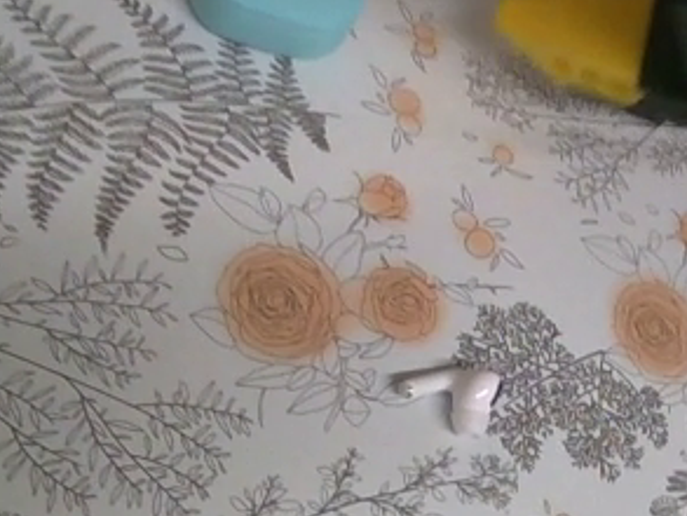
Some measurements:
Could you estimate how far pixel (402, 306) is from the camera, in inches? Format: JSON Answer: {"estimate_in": 12.0}
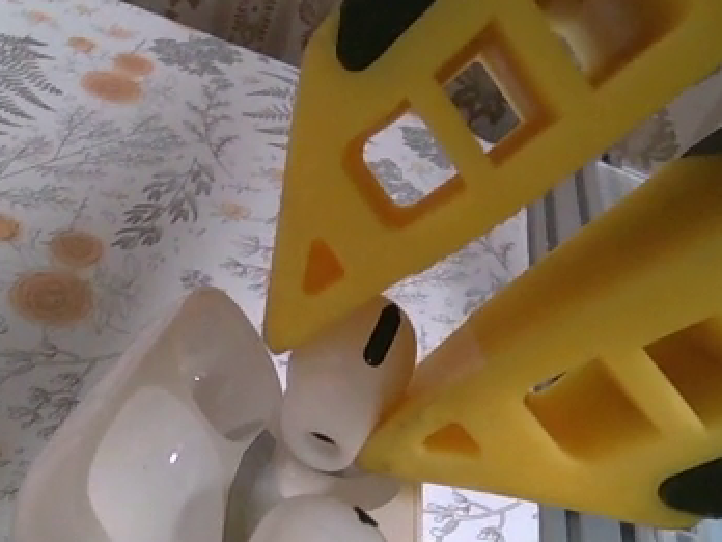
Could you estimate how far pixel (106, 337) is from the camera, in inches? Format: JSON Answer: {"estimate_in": 14.7}
